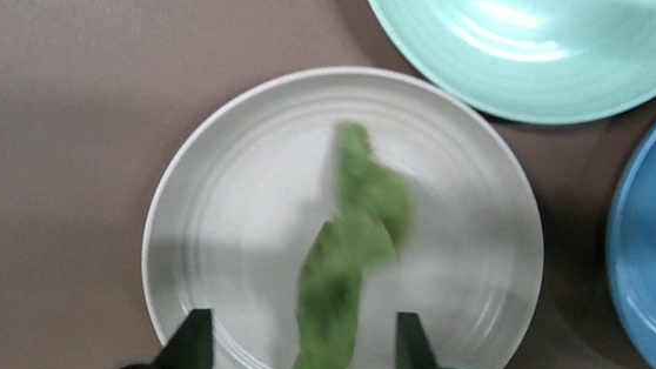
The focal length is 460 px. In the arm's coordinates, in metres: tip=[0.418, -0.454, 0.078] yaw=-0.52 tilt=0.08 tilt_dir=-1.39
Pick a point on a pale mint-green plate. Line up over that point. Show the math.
Pale mint-green plate: pixel (549, 4)
Spot straight below the gripper: (305, 274)
Error right in the picture ≈ 0.122 m
Error up in the picture ≈ 0.132 m
Picture right, in the arm's axes = (cos(yaw), sin(yaw)) = (cos(-0.52), sin(-0.52)) = (0.868, -0.497)
Picture up, in the arm's axes = (-sin(yaw), cos(yaw)) = (0.497, 0.868)
Move = error right × picture right + error up × picture up = 0.122 × (0.868, -0.497) + 0.132 × (0.497, 0.868) = (0.171, 0.054) m
Goal = tip + move = (0.418, -0.454) + (0.171, 0.054) = (0.589, -0.400) m
Length of the move = √(0.171² + 0.054²) = 0.179 m
Lined up before the move (within 0.02 m)? 0.179 ≥ 0.02, so no
